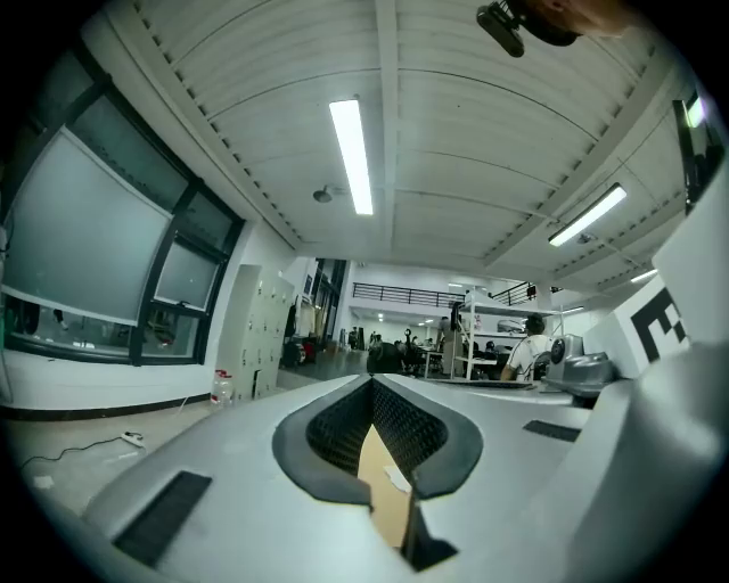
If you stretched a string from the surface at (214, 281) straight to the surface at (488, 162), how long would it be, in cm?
347.8 centimeters

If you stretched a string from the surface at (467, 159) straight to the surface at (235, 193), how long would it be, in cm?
262.9 centimeters

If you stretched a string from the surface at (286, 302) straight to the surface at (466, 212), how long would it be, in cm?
289.0 centimeters

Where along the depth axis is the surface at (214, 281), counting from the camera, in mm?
1898 millimeters

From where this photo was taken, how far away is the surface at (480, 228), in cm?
216.7 centimeters

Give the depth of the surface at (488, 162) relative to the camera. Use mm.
1212 millimeters

